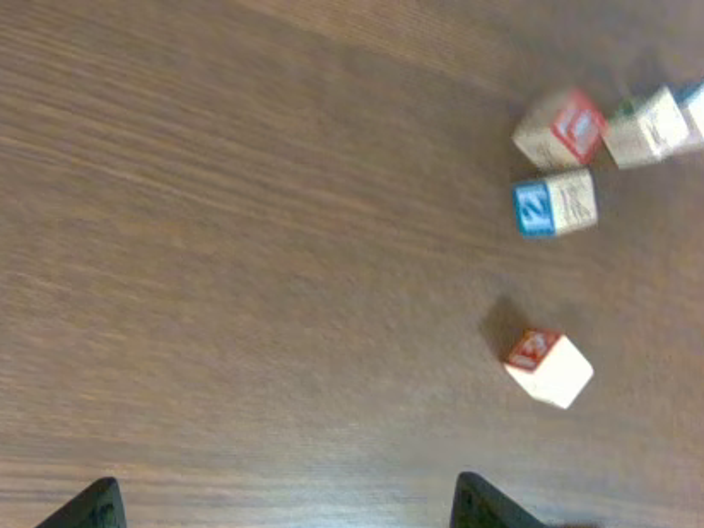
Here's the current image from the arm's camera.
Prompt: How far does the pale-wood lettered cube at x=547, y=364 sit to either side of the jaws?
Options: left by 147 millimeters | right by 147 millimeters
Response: right by 147 millimeters

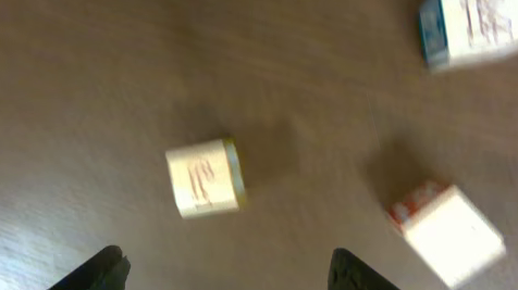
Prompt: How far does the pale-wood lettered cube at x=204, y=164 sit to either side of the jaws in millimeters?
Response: left by 10 millimeters

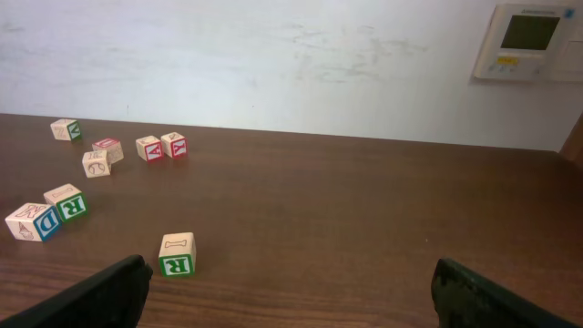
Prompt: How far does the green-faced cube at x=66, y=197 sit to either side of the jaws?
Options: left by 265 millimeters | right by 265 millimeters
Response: left by 265 millimeters

